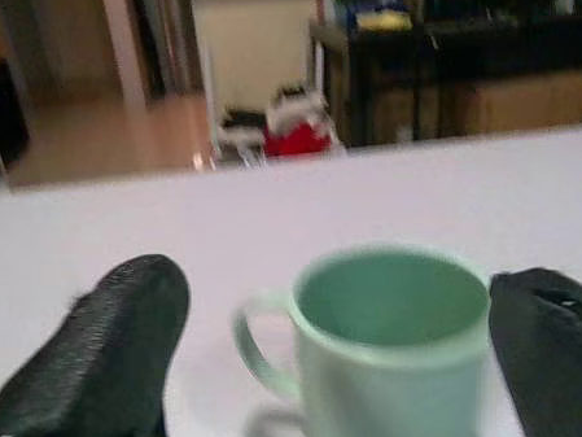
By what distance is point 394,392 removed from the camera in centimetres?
19.1

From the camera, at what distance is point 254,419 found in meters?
0.26

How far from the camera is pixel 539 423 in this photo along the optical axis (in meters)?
0.08

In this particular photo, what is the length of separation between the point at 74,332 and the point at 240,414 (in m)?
0.21

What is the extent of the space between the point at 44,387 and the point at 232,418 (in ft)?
0.69

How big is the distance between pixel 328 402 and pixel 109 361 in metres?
0.16

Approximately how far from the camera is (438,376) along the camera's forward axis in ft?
0.61

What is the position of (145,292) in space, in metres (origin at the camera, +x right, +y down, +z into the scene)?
(-0.022, 0.011, 0.079)

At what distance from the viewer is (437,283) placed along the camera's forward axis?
251mm

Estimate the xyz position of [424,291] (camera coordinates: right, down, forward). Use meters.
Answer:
(0.065, 0.035, 0.256)

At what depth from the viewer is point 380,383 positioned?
0.625 feet

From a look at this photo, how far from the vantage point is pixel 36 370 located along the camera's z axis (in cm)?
6.4

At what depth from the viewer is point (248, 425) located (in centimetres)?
25.3

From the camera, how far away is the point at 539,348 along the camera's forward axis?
3.18 inches

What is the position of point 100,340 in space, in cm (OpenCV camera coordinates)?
(-2.5, 1.6, 6.8)
